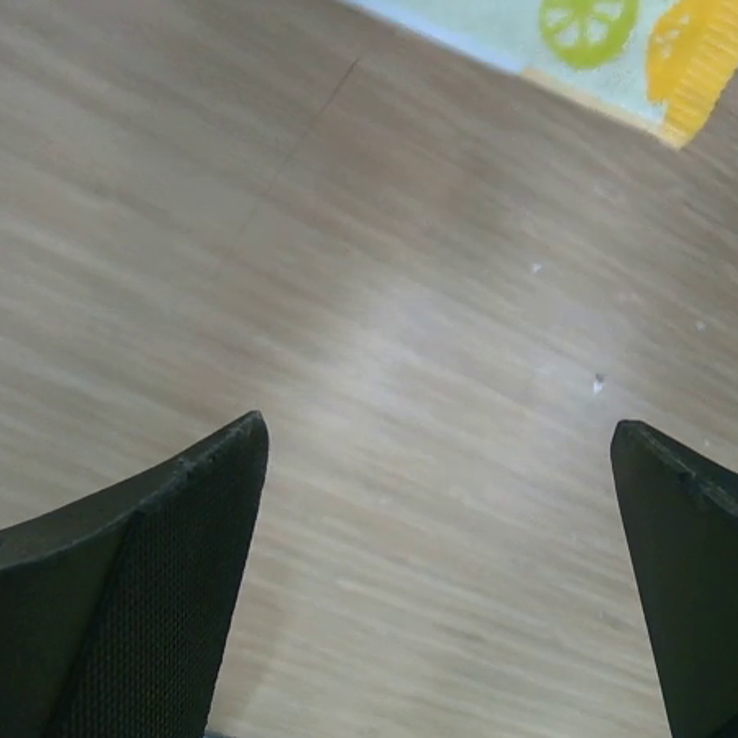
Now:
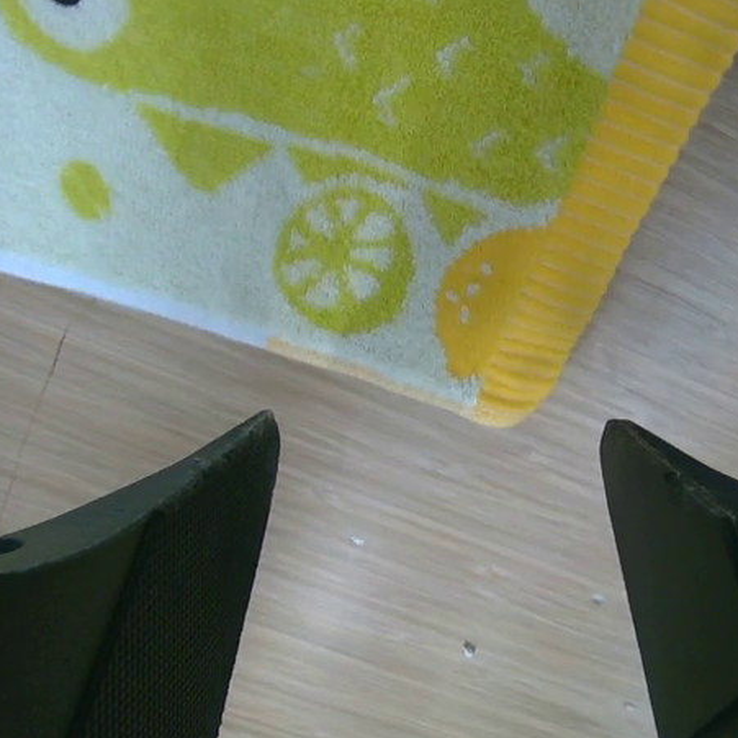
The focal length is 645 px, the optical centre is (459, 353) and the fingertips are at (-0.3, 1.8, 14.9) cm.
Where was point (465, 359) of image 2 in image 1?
[659, 88]
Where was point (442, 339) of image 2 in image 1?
[647, 71]
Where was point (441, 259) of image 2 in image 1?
[657, 11]
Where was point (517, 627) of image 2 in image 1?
[639, 357]
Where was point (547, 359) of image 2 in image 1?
[708, 96]
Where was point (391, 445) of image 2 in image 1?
[581, 175]
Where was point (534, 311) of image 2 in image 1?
[708, 55]
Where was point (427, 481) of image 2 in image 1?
[600, 210]
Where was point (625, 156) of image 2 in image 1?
out of view
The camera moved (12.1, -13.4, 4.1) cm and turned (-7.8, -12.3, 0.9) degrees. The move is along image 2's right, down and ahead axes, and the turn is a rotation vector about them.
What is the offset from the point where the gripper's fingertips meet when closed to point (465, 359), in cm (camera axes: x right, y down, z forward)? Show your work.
Same point in image 1: (659, 88)
Lens distortion: small
Corrected for the turn = (659, 88) rotated by (7.8, 12.3, -0.9) degrees = (841, -61)
Parallax in y = -61 − 359 = -420 px
Pixels from centre = -61 − 353 = -414 px
Depth = (focal length × move down − pixels from centre × move ahead) ÷ parallax = (645 × (-13.4) − (-414) × 4.1) ÷ (-420) = (-8643 − (-1697.4)) ÷ (-420) = -6945.6 ÷ (-420) = 16.5 cm
Right of the camera = (x − centre x) × depth ÷ focal length = (465 − 459) × 16.5 ÷ 645 = 0.2 cm
Down from the camera = (y − centre y) × depth ÷ focal length = (359 − 353) × 16.5 ÷ 645 = 0.2 cm
Offset = (right, down, depth) − fingertips = (0.2, 0.2, 16.5) − (-0.3, 1.8, 14.9) = (0.5, -1.6, 1.6) cm
Between the fingers? no
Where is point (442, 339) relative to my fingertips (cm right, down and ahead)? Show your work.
Same point in image 1: (647, 71)
Lens distortion: small
Corrected for the turn = (647, 71) rotated by (7.8, 12.3, -0.9) degrees = (827, -81)
Parallax in y = -81 − 339 = -420 px
Pixels from centre = -81 − 353 = -434 px
Depth = (focal length × move down − pixels from centre × move ahead) ÷ parallax = (645 × (-13.4) − (-434) × 4.1) ÷ (-420) = (-8643 − (-1779.4)) ÷ (-420) = -6863.6 ÷ (-420) = 16.3 cm
Right of the camera = (x − centre x) × depth ÷ focal length = (442 − 459) × 16.3 ÷ 645 = -0.4 cm
Down from the camera = (y − centre y) × depth ÷ focal length = (339 − 353) × 16.3 ÷ 645 = -0.4 cm
Offset = (right, down, depth) − fingertips = (-0.4, -0.4, 16.3) − (-0.3, 1.8, 14.9) = (-0.1, -2.2, 1.4) cm
Between the fingers? no
